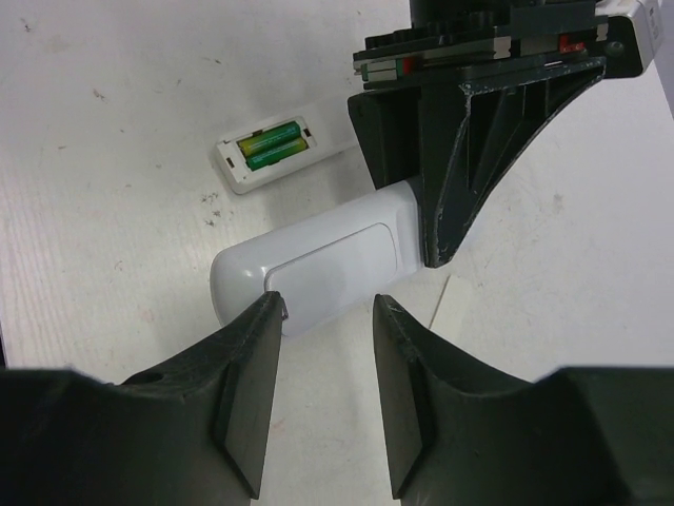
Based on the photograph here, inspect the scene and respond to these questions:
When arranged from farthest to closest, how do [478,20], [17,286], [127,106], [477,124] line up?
[127,106], [17,286], [477,124], [478,20]

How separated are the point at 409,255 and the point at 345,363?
118 mm

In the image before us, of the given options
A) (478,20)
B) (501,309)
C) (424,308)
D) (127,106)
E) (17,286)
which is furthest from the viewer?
(501,309)

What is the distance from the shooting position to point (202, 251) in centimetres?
25.5

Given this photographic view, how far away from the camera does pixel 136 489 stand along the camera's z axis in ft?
0.15

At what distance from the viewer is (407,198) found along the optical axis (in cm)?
18.4

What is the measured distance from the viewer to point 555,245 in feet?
1.26

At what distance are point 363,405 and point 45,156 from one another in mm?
244

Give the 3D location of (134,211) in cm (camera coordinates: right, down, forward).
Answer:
(-11.8, -2.4, 24.3)

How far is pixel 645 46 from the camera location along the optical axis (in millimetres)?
211

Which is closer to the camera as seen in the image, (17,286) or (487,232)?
(17,286)

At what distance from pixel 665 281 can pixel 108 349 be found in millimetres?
531

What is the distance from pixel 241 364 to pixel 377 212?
4.26 inches

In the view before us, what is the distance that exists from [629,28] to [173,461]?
0.866 feet

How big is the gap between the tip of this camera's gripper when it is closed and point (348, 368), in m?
0.14

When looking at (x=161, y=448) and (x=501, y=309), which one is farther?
(x=501, y=309)

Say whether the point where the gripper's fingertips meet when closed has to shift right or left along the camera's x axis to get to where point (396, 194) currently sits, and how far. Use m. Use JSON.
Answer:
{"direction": "right", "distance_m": 0.030}

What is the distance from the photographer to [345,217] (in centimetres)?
17.3

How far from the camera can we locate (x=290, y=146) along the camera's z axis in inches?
10.65

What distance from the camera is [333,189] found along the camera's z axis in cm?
30.0

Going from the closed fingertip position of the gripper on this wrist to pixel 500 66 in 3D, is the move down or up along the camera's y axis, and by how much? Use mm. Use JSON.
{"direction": "up", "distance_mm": 87}

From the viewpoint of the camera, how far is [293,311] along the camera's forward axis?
0.16 m

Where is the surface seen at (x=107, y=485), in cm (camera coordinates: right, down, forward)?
(-2.3, 2.3, 4.1)

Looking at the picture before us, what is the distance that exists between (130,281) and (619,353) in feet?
1.41

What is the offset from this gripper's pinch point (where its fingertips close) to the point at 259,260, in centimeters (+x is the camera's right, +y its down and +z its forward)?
(-2.5, -1.5, 0.3)

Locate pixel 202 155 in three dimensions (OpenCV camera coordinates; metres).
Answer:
(-0.085, -0.062, 0.266)

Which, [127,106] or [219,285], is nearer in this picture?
[219,285]
